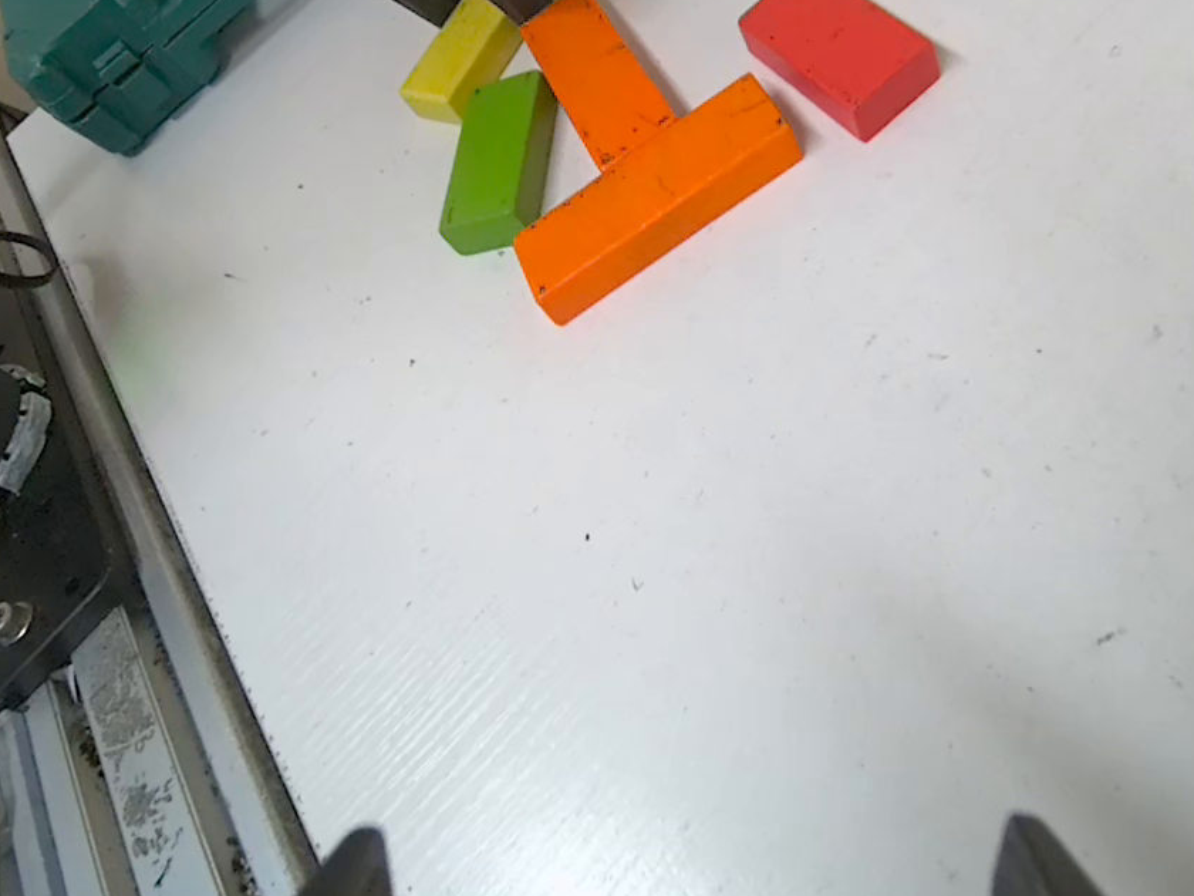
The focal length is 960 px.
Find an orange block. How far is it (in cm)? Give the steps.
Pixel: (715, 152)
Opposite edges: (529, 282), (777, 110)
Span in pixels = sqrt((777 - 529)**2 + (282 - 110)**2) = 302 px
Physical span ~ 8.7 cm
Distance = focal length * physical span / span in pixels = 960 * 8.7 / 302 = 27.7 cm
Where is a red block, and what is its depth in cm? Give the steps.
Pixel: (859, 63)
Opposite edges: (803, 94), (875, 4)
Span in pixels = sqrt((875 - 803)**2 + (94 - 4)**2) = 115 px
Physical span ~ 3.4 cm
Distance = focal length * physical span / span in pixels = 960 * 3.4 / 115 = 28.4 cm
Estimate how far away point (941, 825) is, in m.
0.189
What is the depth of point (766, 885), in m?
0.196
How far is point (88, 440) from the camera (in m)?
0.357
